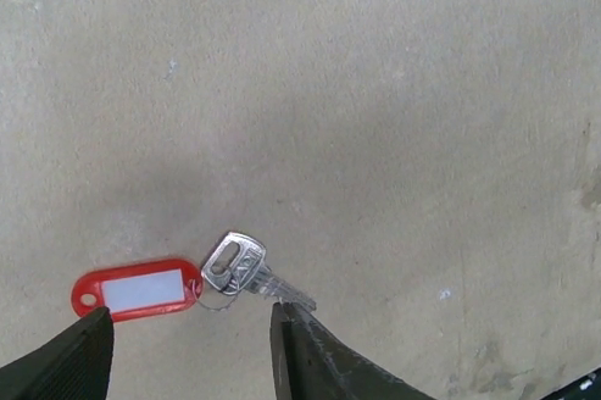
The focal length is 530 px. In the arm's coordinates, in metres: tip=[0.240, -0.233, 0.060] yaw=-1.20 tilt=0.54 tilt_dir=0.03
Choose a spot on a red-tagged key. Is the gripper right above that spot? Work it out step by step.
Red-tagged key: pixel (142, 289)
Spot straight below the gripper: (178, 245)
Error right in the picture ≈ -0.014 m
Error up in the picture ≈ -0.016 m
Picture right, in the arm's axes = (cos(yaw), sin(yaw)) = (cos(-1.20), sin(-1.20)) = (0.362, -0.932)
Picture up, in the arm's axes = (-sin(yaw), cos(yaw)) = (0.932, 0.362)
Move = error right × picture right + error up × picture up = -0.014 × (0.362, -0.932) + (-0.016) × (0.932, 0.362) = (-0.020, 0.007) m
Goal = tip + move = (0.240, -0.233) + (-0.020, 0.007) = (0.220, -0.226) m
Distance to move = √((-0.020)² + 0.007²) = 0.021 m
Lined up (within 0.02 m)? 0.021 ≥ 0.02, so no
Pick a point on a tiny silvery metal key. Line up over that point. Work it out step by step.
Tiny silvery metal key: pixel (235, 271)
Spot straight below the gripper: (178, 245)
Error right in the picture ≈ 0.022 m
Error up in the picture ≈ -0.012 m
Picture right, in the arm's axes = (cos(yaw), sin(yaw)) = (cos(-1.20), sin(-1.20)) = (0.362, -0.932)
Picture up, in the arm's axes = (-sin(yaw), cos(yaw)) = (0.932, 0.362)
Move = error right × picture right + error up × picture up = 0.022 × (0.362, -0.932) + (-0.012) × (0.932, 0.362) = (-0.003, -0.025) m
Goal = tip + move = (0.240, -0.233) + (-0.003, -0.025) = (0.237, -0.258) m
Distance to move = √((-0.003)² + (-0.025)²) = 0.025 m
Already lined up (within 0.02 m)? 0.025 ≥ 0.02, so no
